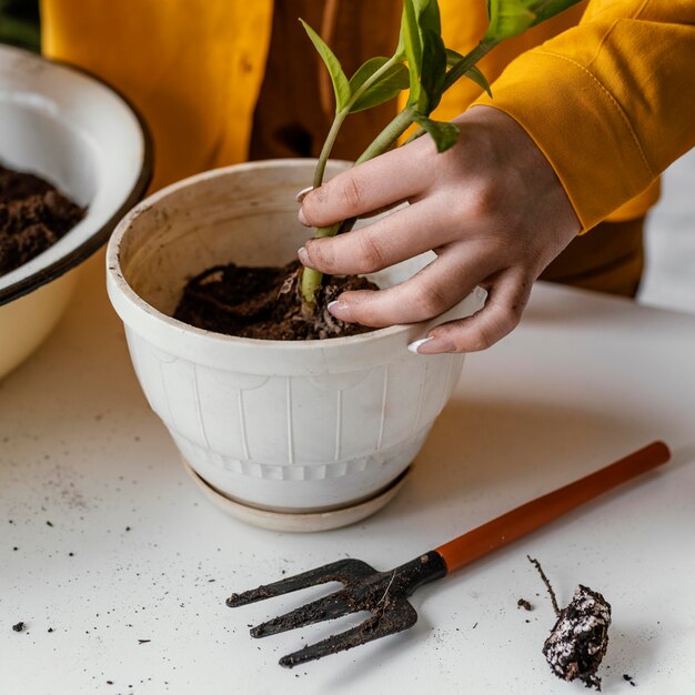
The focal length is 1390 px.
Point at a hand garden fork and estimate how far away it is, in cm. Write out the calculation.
Location: (426, 565)
Opposite edges: (253, 635), (670, 455)
Span in pixels = √((670 - 253)² + (635 - 455)²) = 454 px
Physical span ≈ 21.9 cm
Distance = focal length × physical span / span in pixels = 1390 × 21.9 / 454 = 67.1 cm
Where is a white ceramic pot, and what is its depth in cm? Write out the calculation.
Location: (270, 383)
Opposite edges: (143, 203), (380, 490)
Span in pixels = √((380 - 143)² + (490 - 203)²) = 372 px
Physical span ≈ 17.8 cm
Distance = focal length × physical span / span in pixels = 1390 × 17.8 / 372 = 66.5 cm
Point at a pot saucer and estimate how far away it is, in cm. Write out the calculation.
Location: (300, 516)
Opposite edges: (204, 494), (384, 505)
Span in pixels = √((384 - 204)² + (505 - 494)²) = 180 px
Physical span ≈ 9.2 cm
Distance = focal length × physical span / span in pixels = 1390 × 9.2 / 180 = 71.0 cm
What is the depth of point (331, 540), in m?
0.713
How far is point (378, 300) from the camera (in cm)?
64.4
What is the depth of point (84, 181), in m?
0.908
